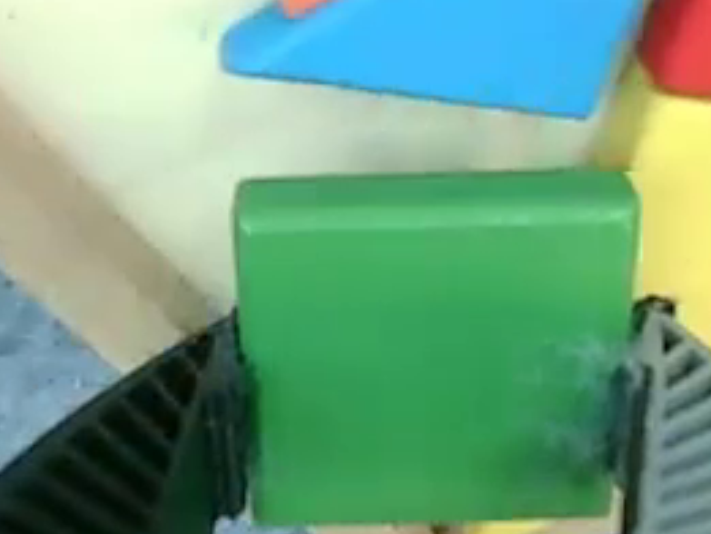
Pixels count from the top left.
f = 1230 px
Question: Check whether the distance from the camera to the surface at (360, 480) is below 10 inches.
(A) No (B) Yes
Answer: B

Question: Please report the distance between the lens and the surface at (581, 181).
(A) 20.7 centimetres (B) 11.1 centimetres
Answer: B

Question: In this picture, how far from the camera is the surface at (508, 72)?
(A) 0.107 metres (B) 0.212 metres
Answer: A

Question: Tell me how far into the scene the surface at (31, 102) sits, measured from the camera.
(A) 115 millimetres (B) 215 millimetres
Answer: A

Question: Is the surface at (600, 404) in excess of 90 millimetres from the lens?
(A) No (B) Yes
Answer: B

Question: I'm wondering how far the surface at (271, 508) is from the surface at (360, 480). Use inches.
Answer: 0.4 inches

